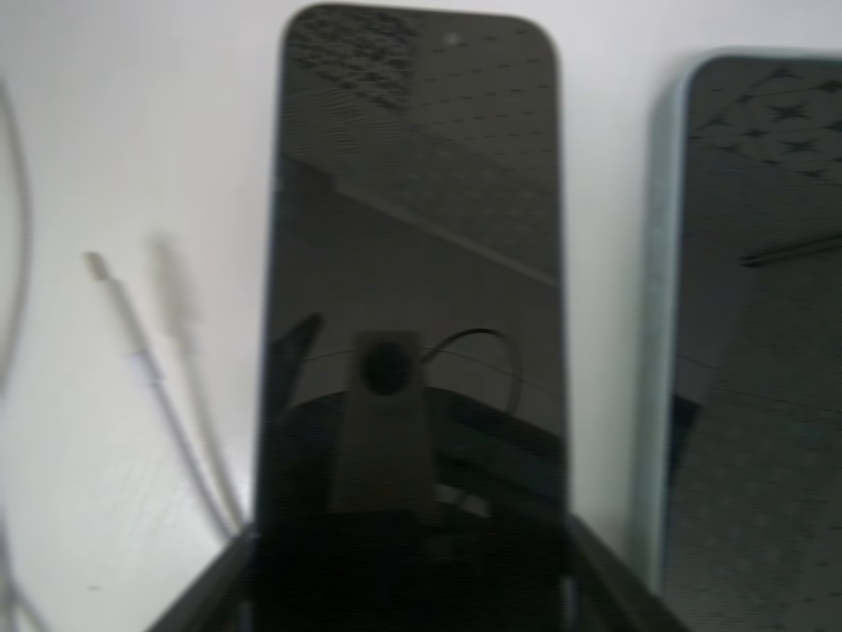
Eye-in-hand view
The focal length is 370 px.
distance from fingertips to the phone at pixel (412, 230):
7.3 cm
